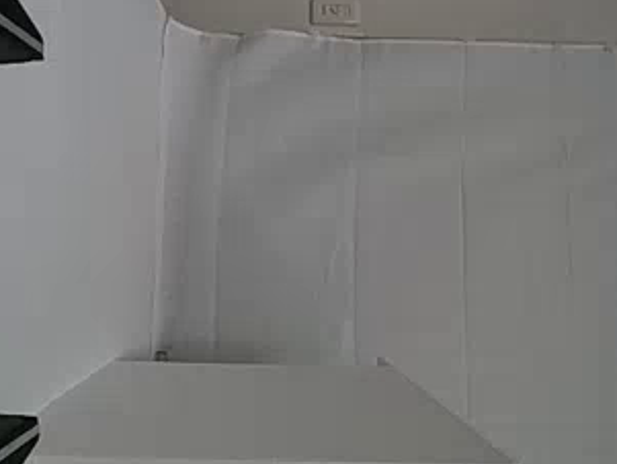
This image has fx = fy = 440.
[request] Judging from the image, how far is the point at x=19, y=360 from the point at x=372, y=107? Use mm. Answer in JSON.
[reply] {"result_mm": 802}
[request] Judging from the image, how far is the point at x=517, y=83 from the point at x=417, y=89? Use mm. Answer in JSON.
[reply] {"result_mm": 217}
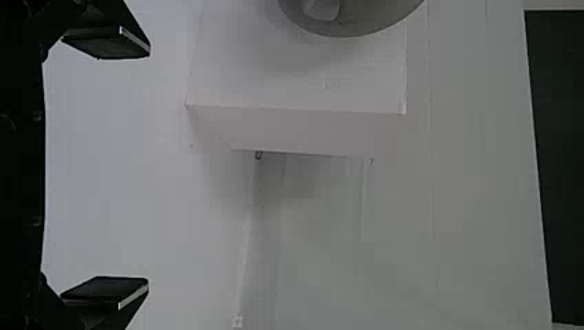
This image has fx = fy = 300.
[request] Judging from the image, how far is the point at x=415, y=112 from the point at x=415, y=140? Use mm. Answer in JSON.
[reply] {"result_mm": 112}
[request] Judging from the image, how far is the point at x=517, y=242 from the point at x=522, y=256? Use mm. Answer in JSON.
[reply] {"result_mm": 43}
